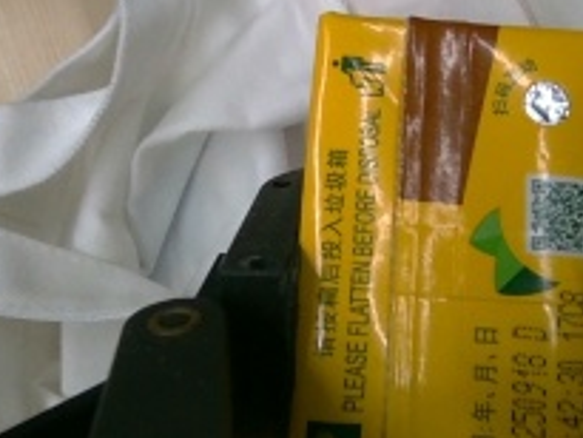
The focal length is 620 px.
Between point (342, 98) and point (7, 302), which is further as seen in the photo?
point (7, 302)

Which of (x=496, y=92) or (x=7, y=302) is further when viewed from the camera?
(x=7, y=302)

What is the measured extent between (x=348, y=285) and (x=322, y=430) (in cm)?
1.7

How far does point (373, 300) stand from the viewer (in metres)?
0.078

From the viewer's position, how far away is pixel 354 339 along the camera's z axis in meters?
0.078

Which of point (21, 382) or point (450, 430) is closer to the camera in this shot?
point (450, 430)

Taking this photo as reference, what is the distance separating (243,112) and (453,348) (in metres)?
0.127

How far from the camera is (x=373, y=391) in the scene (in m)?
0.076

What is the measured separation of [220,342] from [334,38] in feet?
0.138

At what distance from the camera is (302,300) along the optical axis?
80mm

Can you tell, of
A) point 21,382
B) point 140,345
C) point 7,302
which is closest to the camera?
point 140,345

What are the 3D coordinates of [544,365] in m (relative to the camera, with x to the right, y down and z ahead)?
(0.031, 0.018, 0.073)

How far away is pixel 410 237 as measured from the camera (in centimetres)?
7.8

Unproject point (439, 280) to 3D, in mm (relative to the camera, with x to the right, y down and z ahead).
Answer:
(19, 8, 77)

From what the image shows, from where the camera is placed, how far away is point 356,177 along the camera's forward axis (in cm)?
8.0

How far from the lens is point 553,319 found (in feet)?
0.242

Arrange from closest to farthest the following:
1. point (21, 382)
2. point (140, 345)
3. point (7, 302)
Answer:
point (140, 345) → point (7, 302) → point (21, 382)

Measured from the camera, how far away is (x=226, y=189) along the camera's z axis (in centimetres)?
20.8

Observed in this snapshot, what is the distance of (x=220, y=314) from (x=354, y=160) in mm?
26

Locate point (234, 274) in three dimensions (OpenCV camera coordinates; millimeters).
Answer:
(-6, 6, 74)

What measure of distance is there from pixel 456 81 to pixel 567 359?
0.038m

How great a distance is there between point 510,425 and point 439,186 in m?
0.030

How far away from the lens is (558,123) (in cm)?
7.7
